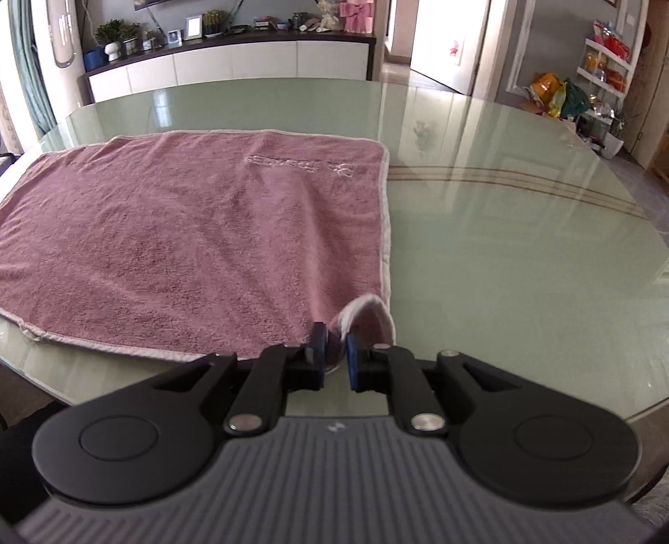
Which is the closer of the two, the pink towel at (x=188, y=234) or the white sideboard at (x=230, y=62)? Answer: the pink towel
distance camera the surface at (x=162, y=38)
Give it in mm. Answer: 1467 millimeters
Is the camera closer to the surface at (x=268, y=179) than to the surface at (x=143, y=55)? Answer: yes
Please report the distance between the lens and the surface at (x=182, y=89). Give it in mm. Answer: 535 millimeters
